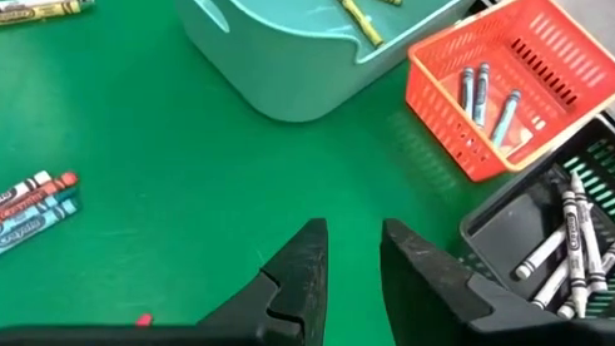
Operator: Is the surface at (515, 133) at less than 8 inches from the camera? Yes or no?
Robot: no
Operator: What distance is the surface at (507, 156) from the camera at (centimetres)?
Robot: about 32.1 centimetres
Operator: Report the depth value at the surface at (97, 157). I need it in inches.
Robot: about 11.3 inches
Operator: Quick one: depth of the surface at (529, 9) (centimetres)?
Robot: about 33.8 centimetres
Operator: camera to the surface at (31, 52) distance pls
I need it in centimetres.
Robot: about 31.6 centimetres
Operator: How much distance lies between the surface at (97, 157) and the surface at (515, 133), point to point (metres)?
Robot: about 0.321 metres
